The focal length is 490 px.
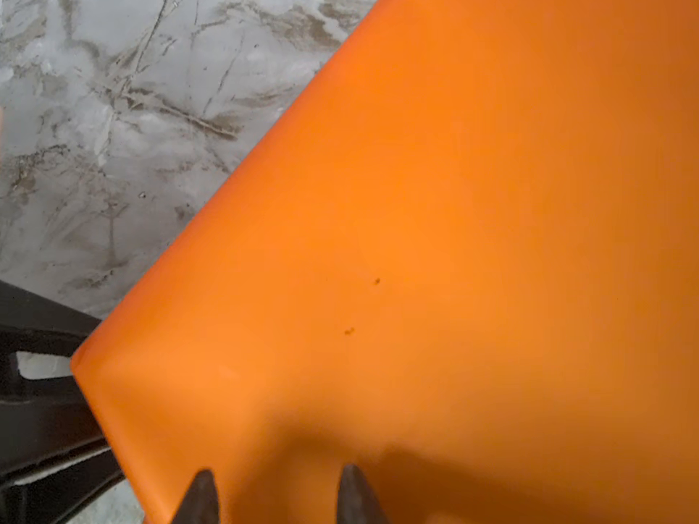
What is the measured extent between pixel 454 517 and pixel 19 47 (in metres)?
0.345

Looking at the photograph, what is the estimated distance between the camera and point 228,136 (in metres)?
0.221

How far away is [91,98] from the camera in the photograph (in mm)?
251

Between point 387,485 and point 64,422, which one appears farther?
point 64,422

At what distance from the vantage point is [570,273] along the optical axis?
0.097 metres

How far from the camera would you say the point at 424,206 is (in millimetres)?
107

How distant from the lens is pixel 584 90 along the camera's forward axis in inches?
4.06

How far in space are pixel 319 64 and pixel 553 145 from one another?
14.2 cm

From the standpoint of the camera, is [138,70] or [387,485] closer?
[387,485]

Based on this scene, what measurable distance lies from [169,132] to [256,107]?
49 millimetres

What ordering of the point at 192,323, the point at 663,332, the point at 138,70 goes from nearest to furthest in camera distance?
the point at 663,332 < the point at 192,323 < the point at 138,70

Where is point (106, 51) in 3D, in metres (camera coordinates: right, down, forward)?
(-0.141, -0.114, 0.257)

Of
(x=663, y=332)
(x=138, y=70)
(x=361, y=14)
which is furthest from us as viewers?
(x=138, y=70)

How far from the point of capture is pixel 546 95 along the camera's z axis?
4.12 inches

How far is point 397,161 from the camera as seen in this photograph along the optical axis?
111 mm

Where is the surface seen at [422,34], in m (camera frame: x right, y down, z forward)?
(0.016, -0.050, 0.113)

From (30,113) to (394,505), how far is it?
0.946ft

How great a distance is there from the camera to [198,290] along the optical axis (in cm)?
11.4

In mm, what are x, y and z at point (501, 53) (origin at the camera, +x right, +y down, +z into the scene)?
(32, -42, 108)

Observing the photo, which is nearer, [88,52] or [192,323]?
[192,323]

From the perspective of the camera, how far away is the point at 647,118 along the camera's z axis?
0.100m

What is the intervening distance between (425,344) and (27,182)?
25.3cm

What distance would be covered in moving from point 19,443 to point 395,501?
0.285 ft
